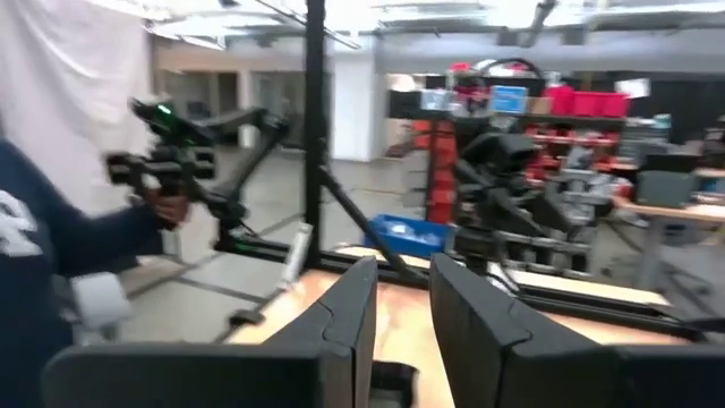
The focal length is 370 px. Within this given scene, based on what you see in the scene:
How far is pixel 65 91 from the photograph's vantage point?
2117 mm

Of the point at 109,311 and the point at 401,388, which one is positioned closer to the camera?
the point at 401,388

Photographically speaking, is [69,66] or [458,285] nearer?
[458,285]

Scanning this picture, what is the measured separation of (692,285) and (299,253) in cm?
334.9

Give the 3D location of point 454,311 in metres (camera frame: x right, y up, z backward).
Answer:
(0.020, -0.023, -0.081)

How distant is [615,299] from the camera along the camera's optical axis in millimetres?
733

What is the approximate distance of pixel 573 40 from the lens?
14.106 ft

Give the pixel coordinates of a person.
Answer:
(45, 296)

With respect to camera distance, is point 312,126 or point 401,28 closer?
point 312,126

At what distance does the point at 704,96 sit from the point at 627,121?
2202 mm

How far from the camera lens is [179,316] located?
7.242 ft

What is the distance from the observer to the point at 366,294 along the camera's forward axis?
7.7cm

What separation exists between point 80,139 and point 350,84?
3703 mm

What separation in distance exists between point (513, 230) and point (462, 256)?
291 mm

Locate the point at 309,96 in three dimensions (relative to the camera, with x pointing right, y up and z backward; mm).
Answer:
(-112, 224, -749)

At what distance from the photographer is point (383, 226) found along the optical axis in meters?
2.807

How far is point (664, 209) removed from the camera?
6.421ft

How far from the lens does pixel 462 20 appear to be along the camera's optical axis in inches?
184.84
